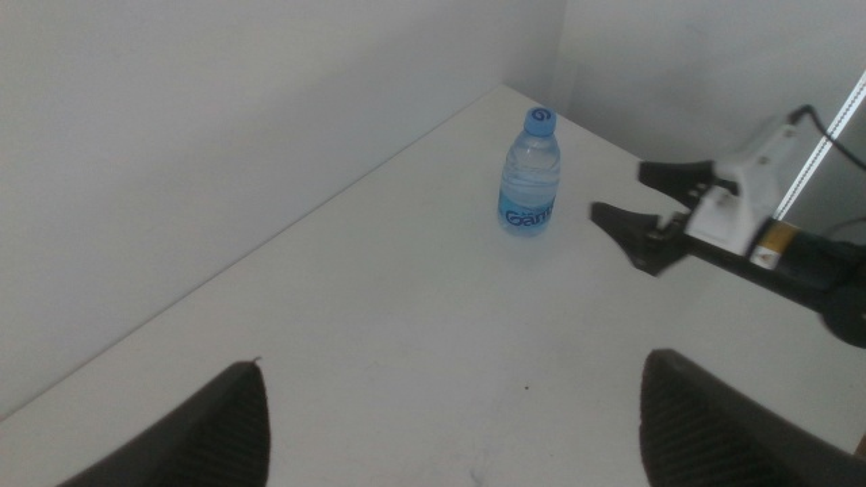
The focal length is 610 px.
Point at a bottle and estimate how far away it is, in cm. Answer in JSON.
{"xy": [531, 171], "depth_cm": 64.0}
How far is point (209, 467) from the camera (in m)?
0.092
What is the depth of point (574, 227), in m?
0.747
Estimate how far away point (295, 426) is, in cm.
61.1
